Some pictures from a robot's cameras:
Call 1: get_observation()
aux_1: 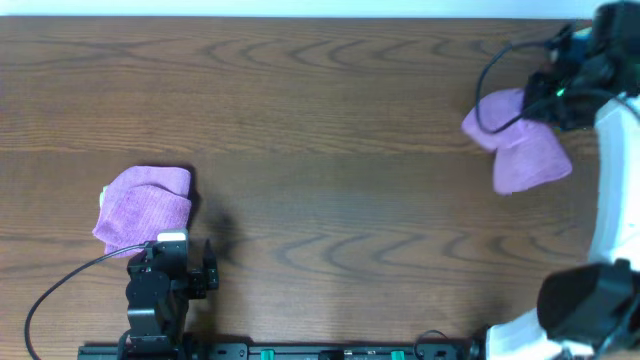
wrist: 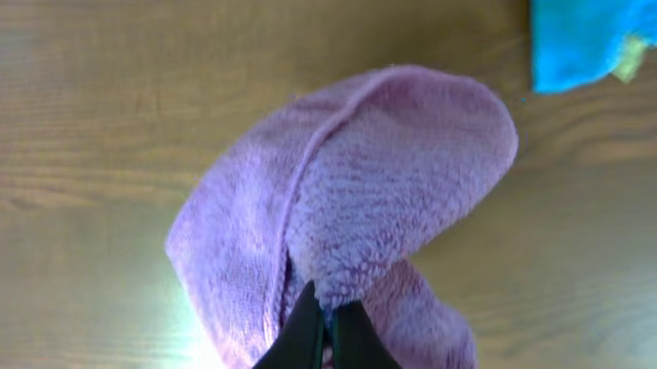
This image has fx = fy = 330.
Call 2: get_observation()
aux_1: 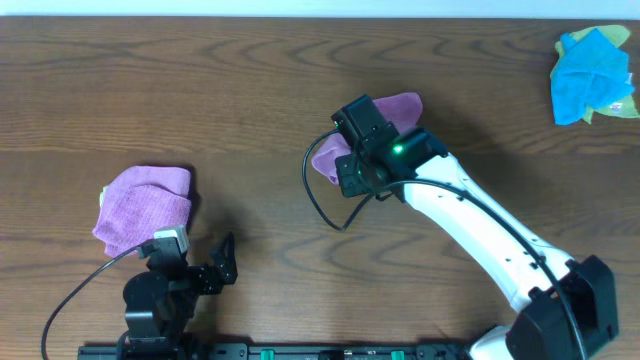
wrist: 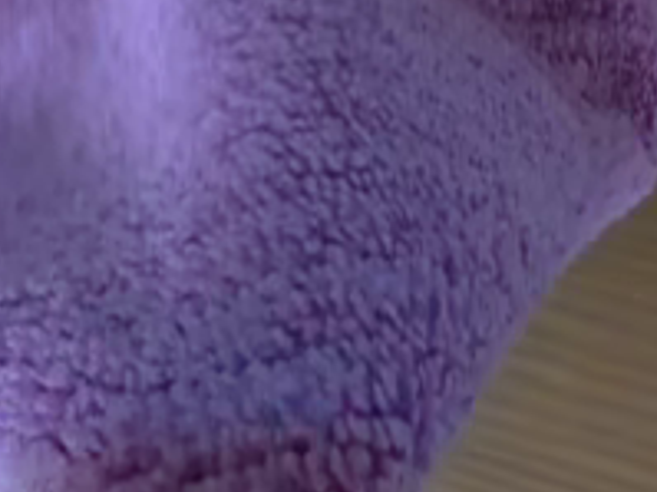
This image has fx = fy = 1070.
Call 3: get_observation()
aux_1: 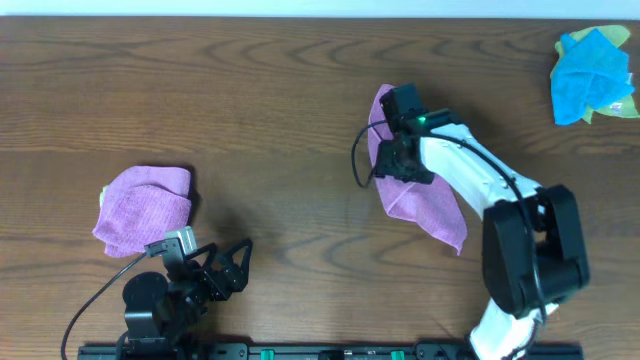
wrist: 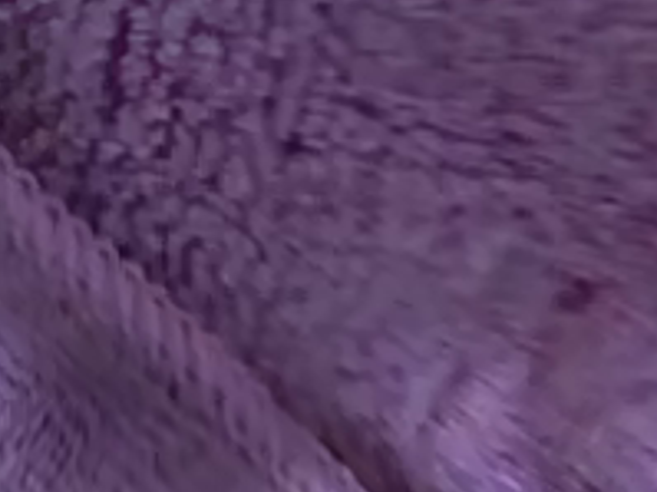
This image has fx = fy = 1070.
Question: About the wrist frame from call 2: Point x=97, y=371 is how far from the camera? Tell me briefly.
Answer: That's 10.1 cm.

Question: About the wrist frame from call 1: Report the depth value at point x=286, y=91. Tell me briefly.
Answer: 32.0 cm.

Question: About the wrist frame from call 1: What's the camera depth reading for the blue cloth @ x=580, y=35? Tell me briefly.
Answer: Looks like 26.5 cm.

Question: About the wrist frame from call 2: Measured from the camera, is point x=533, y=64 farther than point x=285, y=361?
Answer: Yes.

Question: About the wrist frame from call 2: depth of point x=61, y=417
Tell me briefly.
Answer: Roughly 9.8 cm from the viewpoint.

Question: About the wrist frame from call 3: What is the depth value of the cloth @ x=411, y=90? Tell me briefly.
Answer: 11.2 cm, roughly.

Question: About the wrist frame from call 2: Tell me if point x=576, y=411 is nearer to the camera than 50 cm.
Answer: Yes.

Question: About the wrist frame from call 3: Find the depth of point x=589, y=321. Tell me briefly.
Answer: I'd say 12.1 cm.

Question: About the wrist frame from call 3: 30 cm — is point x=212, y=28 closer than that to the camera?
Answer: Yes.

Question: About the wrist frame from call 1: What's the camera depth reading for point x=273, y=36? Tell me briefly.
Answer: Estimated at 31.9 cm.

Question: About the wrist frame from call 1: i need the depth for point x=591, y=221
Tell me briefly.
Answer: Roughly 29.9 cm.

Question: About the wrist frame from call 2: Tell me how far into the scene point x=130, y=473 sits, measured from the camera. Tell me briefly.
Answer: Point x=130, y=473 sits about 9.0 cm away.

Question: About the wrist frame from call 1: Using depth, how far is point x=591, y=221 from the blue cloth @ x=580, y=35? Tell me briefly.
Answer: They're about 16.2 cm apart.

